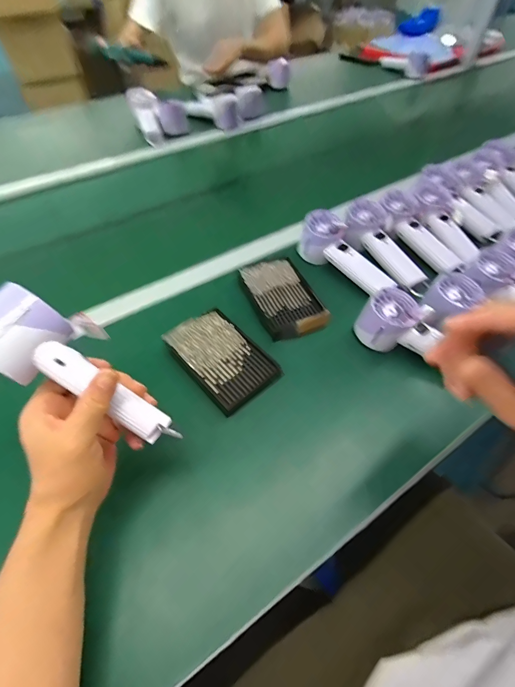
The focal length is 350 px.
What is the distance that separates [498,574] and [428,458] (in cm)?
15.7

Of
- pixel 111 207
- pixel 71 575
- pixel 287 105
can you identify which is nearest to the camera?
pixel 71 575

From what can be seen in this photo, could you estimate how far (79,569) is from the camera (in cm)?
28.1

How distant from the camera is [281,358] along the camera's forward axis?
0.53 metres

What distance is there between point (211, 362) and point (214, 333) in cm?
4.4

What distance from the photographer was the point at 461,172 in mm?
680

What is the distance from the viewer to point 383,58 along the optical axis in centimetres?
126.1

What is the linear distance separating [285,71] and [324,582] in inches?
53.07

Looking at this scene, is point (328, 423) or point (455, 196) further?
point (455, 196)

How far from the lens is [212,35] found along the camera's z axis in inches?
50.76

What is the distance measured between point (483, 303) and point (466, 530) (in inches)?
11.98

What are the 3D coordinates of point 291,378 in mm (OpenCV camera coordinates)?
(52, 55, 535)

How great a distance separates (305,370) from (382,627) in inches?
14.19

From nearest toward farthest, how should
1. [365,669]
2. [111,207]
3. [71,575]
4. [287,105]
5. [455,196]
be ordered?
[71,575], [365,669], [455,196], [111,207], [287,105]

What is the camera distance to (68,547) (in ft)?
0.89

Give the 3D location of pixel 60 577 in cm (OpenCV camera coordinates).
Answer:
(-14.9, 17.7, 26.2)

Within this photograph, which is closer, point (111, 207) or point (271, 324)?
point (271, 324)

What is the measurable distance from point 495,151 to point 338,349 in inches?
23.36

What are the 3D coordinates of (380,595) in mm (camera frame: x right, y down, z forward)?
(171, 350, 482)

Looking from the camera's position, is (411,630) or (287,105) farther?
(287,105)

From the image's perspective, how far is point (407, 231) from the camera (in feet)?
1.91

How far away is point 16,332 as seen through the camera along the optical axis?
0.860ft

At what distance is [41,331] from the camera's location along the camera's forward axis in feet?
0.90
